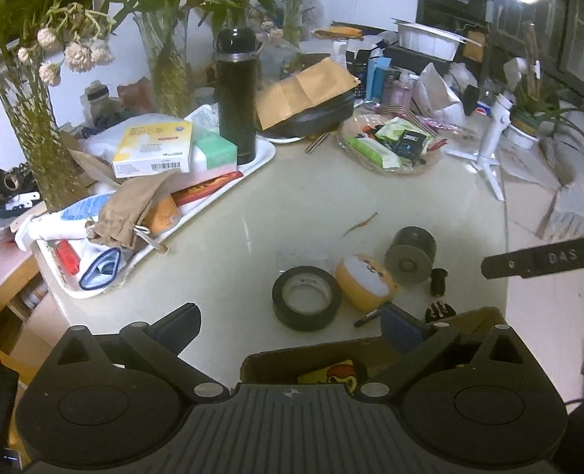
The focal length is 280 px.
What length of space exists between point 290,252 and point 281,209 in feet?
0.27

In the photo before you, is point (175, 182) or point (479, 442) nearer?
point (479, 442)

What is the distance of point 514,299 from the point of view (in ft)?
1.02

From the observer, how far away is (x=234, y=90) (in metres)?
0.39

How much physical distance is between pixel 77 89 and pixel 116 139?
0.49m

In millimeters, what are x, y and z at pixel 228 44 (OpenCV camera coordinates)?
(-92, -283, 335)

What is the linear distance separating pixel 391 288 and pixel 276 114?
363 millimetres

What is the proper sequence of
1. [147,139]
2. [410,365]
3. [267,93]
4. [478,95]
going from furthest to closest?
[478,95] > [267,93] > [147,139] > [410,365]

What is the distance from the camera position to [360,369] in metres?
0.20

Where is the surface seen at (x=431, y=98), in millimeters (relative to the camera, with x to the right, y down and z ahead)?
(381, -381, 634)

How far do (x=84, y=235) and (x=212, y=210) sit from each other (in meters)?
0.20

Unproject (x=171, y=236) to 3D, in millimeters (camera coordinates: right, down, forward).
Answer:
(-165, -2, 362)

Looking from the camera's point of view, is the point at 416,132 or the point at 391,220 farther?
the point at 416,132

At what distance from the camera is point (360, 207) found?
41.9 centimetres

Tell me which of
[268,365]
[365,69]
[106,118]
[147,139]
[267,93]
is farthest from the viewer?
[365,69]

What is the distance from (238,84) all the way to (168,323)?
393 mm

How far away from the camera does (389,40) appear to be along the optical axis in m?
0.80

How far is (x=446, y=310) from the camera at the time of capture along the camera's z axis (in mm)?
270

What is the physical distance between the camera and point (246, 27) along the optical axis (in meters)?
0.33

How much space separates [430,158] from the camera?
1.672 feet

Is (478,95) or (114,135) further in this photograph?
(478,95)

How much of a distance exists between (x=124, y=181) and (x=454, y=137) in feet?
2.42

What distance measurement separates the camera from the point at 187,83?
0.44 m
